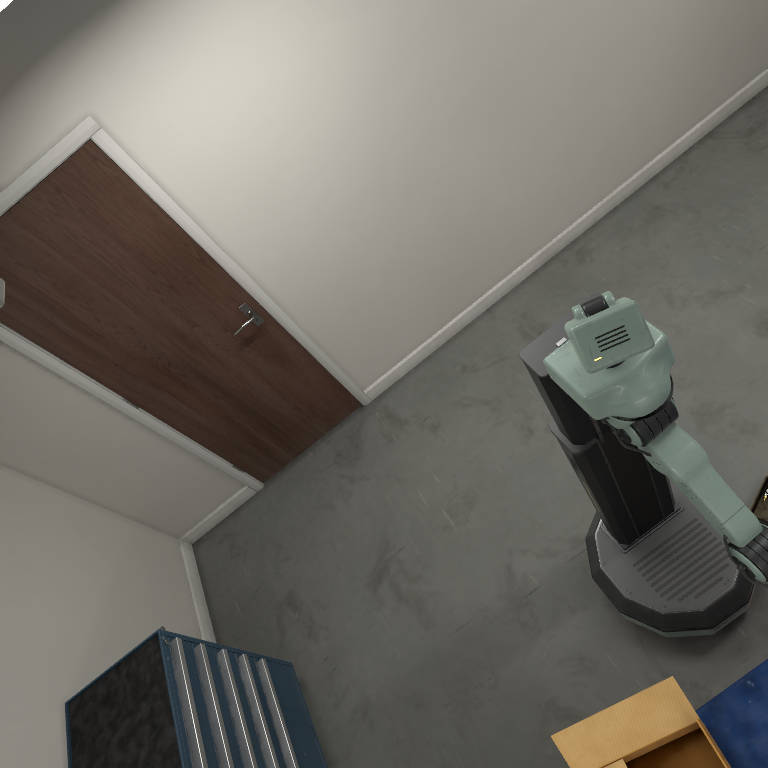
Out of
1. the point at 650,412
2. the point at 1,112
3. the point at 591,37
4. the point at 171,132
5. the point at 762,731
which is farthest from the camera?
the point at 591,37

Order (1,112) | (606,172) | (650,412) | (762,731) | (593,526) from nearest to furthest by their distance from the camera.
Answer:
1. (650,412)
2. (762,731)
3. (1,112)
4. (593,526)
5. (606,172)

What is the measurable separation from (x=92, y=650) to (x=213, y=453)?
1.118 m

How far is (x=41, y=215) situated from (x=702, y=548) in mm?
2682

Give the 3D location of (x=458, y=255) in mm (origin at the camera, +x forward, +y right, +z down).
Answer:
(3103, 401, -692)

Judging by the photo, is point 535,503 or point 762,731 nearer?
point 762,731

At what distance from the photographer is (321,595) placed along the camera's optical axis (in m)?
2.971

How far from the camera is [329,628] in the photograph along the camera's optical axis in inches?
112.44

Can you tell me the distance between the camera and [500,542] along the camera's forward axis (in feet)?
8.776

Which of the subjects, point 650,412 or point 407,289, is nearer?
point 650,412

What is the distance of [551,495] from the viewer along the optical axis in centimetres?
267.6

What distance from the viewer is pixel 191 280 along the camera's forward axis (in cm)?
253.1

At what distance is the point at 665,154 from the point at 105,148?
291.7 cm

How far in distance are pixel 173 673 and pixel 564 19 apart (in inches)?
120.98

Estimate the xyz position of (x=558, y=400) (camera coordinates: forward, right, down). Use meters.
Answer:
(1.350, 0.409, 0.039)

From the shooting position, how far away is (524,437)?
2.891 metres

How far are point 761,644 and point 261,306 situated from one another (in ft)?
7.984

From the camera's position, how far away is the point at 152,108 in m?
2.064

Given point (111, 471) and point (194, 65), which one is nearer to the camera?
point (194, 65)

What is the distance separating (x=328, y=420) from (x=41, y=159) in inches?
77.13

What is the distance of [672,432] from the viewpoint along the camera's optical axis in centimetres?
121.0

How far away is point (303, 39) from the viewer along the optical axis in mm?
2139

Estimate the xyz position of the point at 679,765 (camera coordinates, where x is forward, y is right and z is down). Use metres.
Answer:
(1.351, 0.692, 0.894)
